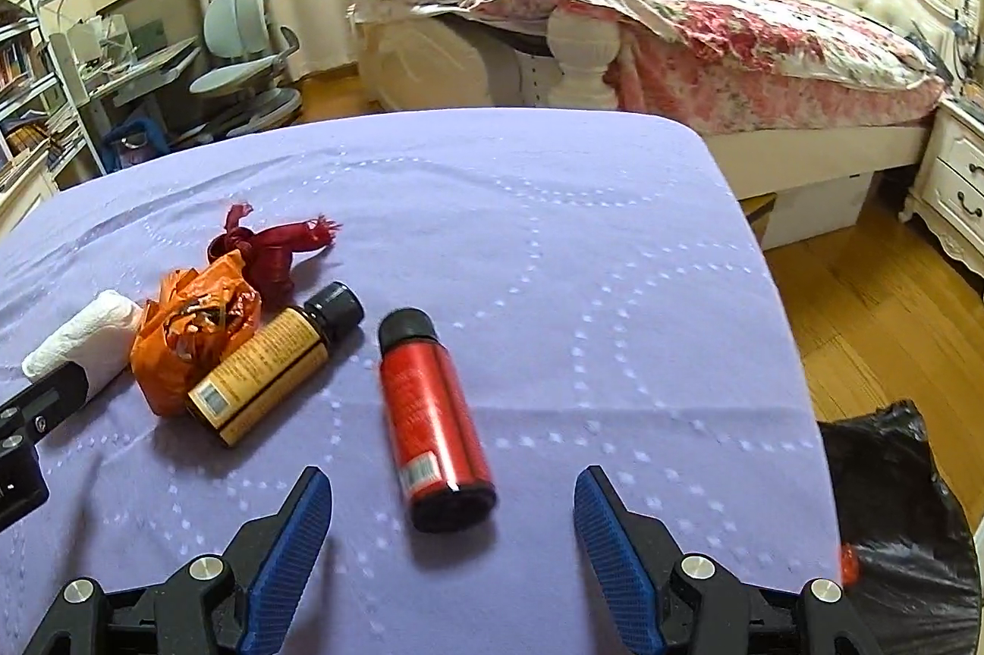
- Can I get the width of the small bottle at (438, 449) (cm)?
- 2.2 cm.
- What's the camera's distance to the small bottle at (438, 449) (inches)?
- 4.5 in.
